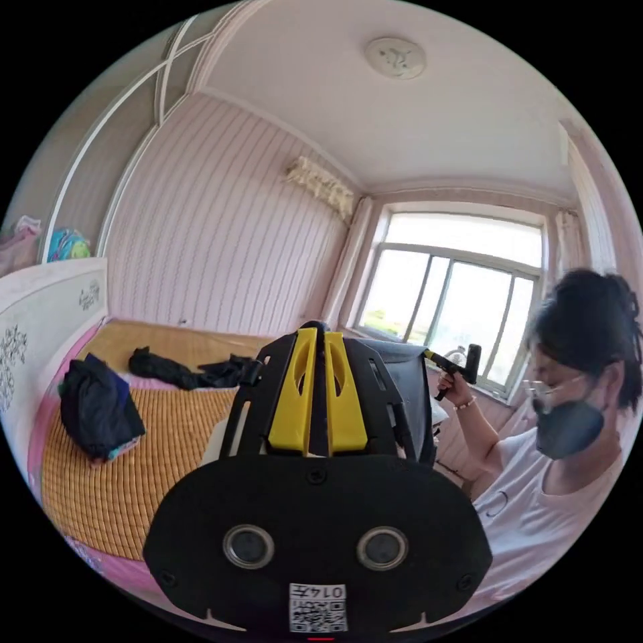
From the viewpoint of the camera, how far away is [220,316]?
178.4cm

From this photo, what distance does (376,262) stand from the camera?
99.76 inches

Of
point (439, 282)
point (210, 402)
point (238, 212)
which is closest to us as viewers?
point (210, 402)

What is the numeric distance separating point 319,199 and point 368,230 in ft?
2.730

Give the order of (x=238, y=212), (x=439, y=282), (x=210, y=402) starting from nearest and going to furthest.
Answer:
(x=210, y=402) < (x=238, y=212) < (x=439, y=282)

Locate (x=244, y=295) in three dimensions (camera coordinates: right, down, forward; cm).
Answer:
(-85.7, -35.0, 189.1)

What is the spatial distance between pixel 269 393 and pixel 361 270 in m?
2.602

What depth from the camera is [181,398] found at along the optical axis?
75.6 centimetres

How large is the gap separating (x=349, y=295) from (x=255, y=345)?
141.6cm

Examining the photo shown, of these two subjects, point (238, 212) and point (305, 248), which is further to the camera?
point (305, 248)

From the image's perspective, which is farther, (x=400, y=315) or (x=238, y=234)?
(x=400, y=315)

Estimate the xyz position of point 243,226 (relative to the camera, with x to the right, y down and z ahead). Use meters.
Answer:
(-0.820, -1.029, 1.647)

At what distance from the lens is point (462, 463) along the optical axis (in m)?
1.321

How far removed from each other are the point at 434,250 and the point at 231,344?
99.63 inches

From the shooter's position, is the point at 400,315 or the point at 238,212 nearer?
the point at 238,212

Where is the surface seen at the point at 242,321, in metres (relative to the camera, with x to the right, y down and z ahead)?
(-0.900, -0.074, 1.965)

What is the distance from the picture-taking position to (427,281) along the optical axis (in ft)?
6.737

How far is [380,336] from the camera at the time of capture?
2.319 metres

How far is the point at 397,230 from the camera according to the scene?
243.0 cm

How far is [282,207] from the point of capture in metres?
1.836

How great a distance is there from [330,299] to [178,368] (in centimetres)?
197.3

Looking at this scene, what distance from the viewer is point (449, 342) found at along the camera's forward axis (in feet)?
5.884

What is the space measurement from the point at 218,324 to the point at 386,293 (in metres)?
2.087
